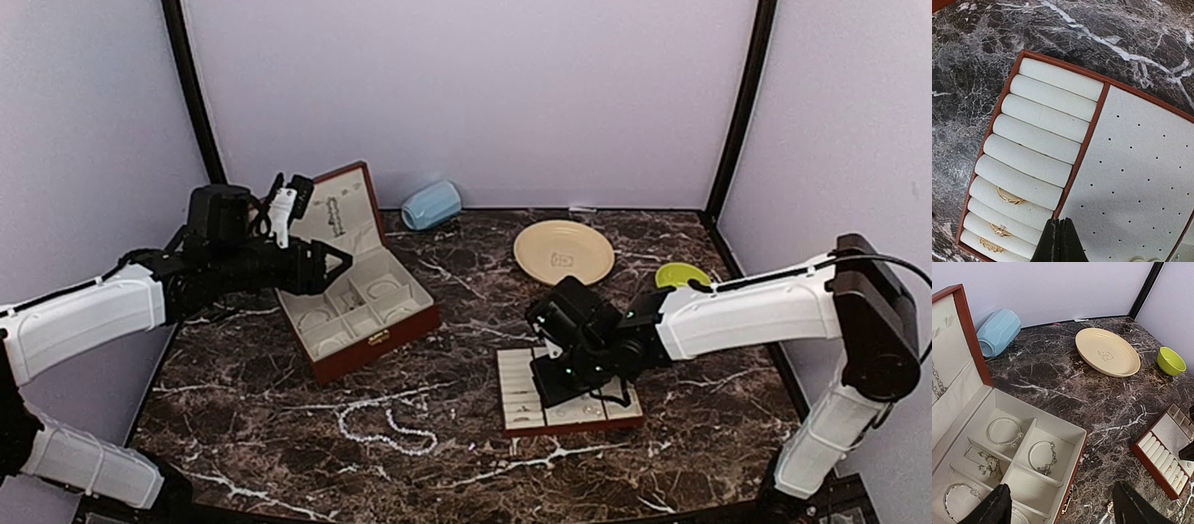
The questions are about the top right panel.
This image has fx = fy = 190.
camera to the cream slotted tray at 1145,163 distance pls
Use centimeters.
10.4 cm or so.
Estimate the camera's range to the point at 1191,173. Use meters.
Looks like 0.102 m.
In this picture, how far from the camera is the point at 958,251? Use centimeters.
Estimated at 13.4 cm.
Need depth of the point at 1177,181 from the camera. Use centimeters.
Roughly 10.2 cm.
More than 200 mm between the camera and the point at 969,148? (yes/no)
No
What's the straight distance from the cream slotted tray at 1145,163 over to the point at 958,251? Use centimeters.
~17.9 cm
